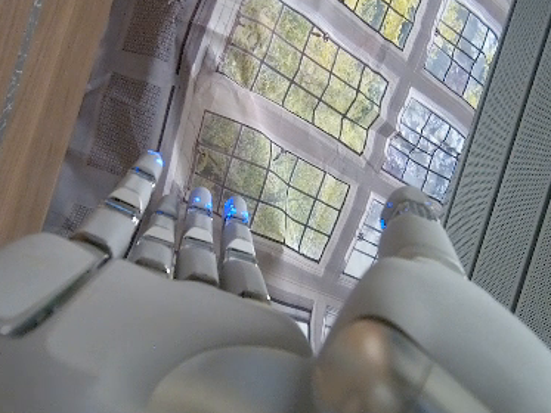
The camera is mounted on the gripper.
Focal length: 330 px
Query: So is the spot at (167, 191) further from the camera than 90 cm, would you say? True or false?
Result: False
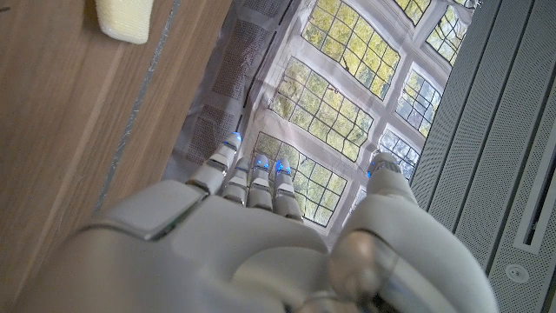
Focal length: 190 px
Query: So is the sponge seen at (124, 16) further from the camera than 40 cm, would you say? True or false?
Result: False
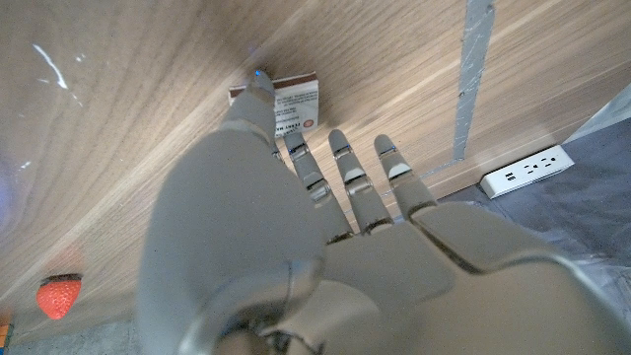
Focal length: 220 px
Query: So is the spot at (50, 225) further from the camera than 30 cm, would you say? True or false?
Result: False
